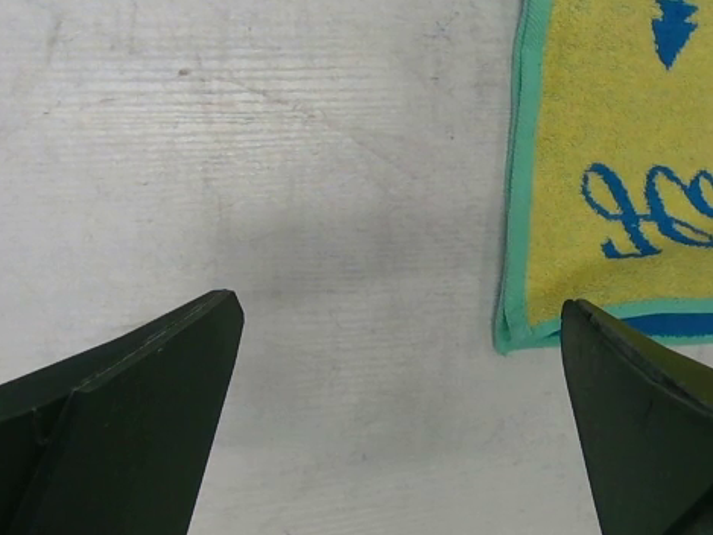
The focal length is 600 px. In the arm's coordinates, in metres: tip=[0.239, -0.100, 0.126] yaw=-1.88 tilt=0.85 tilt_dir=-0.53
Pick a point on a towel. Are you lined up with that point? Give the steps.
Towel: pixel (706, 169)
Where the gripper would land if it went straight down: (346, 264)
Error right in the picture ≈ 0.174 m
Error up in the picture ≈ 0.045 m
Picture right, in the arm's axes = (cos(yaw), sin(yaw)) = (cos(-1.88), sin(-1.88)) = (-0.304, -0.953)
Picture up, in the arm's axes = (-sin(yaw), cos(yaw)) = (0.953, -0.304)
Move = error right × picture right + error up × picture up = 0.174 × (-0.304, -0.953) + 0.045 × (0.953, -0.304) = (-0.010, -0.180) m
Target = tip + move = (0.239, -0.100) + (-0.010, -0.180) = (0.229, -0.280) m
Length of the move = √((-0.010)² + (-0.180)²) = 0.180 m
Lined up (within 0.02 m)? 0.180 ≥ 0.02, so no
